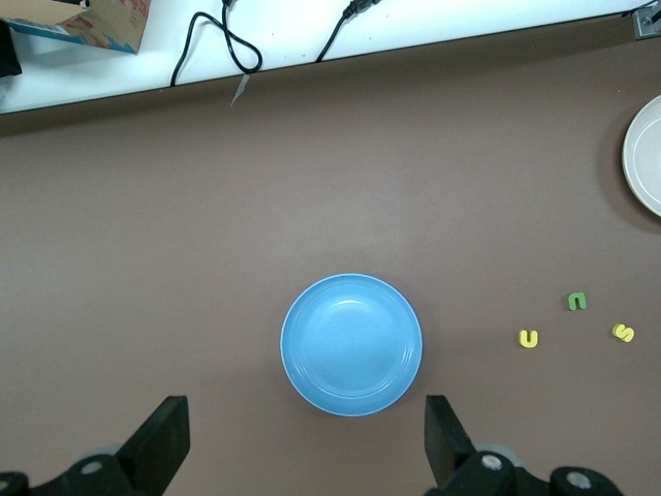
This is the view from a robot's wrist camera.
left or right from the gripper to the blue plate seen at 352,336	right
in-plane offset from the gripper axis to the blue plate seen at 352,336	right 1 inch / down 4 inches
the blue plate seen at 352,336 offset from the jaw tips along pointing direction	16 inches
